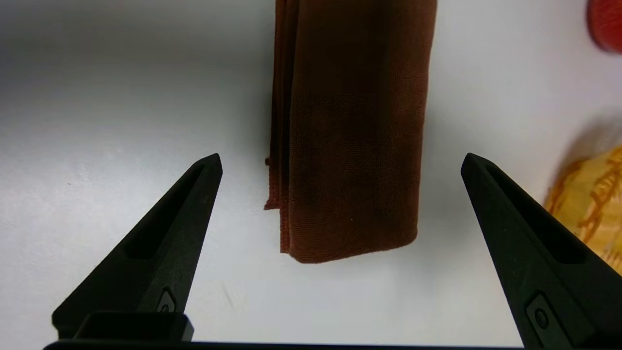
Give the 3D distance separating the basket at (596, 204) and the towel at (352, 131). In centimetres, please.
22.0 cm
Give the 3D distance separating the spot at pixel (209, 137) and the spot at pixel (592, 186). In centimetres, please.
29.5 cm
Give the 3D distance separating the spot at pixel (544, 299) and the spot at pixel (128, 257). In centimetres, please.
9.8 cm
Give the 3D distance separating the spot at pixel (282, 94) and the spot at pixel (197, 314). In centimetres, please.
16.2 cm
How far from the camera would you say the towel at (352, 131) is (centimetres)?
18.2 cm
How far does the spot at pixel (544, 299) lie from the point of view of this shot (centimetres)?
7.3 cm
